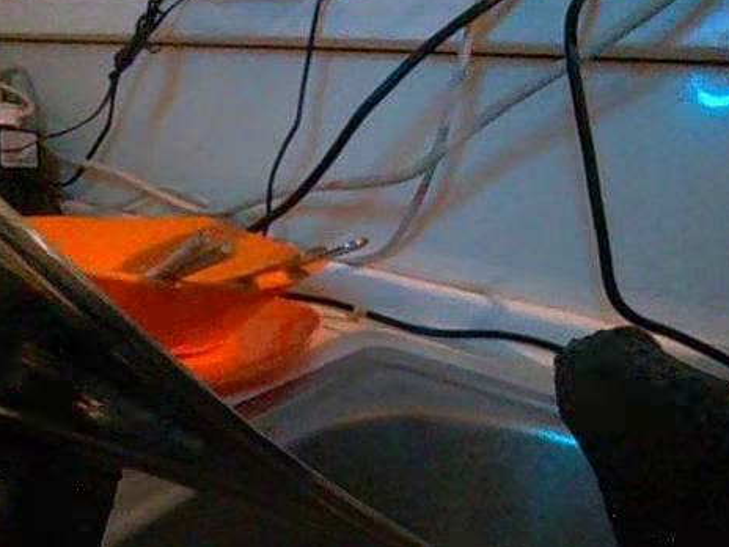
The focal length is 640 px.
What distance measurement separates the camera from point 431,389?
0.375 meters

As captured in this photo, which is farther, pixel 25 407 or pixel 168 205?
pixel 168 205

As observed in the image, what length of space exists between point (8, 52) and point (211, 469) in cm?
78.3

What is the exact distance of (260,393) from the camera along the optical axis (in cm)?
33.3

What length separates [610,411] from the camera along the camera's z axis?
0.281 ft

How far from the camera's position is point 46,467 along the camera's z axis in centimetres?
6.7

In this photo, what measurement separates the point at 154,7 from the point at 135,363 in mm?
528

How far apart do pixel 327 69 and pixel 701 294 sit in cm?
30.4

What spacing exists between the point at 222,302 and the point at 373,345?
0.134 m

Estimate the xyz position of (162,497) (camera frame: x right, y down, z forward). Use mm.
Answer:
(-77, 85, 232)

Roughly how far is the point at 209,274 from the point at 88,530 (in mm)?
242

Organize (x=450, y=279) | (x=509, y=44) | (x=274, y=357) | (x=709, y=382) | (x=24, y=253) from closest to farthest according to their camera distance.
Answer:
(x=24, y=253), (x=709, y=382), (x=274, y=357), (x=509, y=44), (x=450, y=279)

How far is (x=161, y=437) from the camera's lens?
71mm

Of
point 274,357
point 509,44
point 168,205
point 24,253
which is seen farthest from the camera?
point 168,205

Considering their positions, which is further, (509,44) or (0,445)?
(509,44)

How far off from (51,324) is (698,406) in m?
0.073

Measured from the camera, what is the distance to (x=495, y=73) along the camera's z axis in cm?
42.9

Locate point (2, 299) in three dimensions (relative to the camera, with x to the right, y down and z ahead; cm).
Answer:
(-3.5, 0.3, 5.9)

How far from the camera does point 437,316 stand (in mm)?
462

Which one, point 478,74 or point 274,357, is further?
point 478,74

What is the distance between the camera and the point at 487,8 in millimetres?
379

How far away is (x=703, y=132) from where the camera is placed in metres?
0.378

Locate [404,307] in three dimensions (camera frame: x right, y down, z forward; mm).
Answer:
(29, 26, 473)
